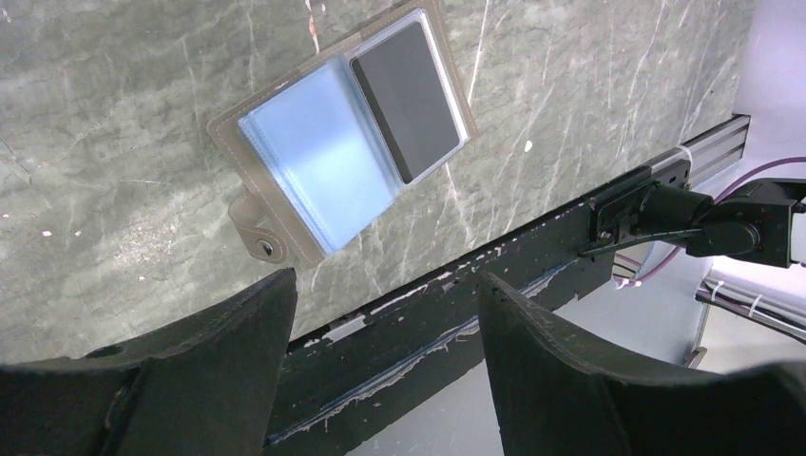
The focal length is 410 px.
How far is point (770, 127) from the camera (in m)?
0.594
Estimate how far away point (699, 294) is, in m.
0.715
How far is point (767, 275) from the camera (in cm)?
67.0
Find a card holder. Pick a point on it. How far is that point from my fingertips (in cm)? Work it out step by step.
Where the fingertips would meet: pixel (385, 278), depth: about 14.9 cm
Card holder: pixel (345, 132), depth: about 23.7 cm
Ahead = object depth - fingertip depth = 23.7 - 14.9 = 8.8 cm
Right of the fingertips: about -2.6 cm
Down from the fingertips: about -7.4 cm
Distance = sqrt(ahead^2 + right^2 + down^2) = sqrt(8.8^2 + (-2.6)^2 + (-7.4)^2) = 11.8 cm
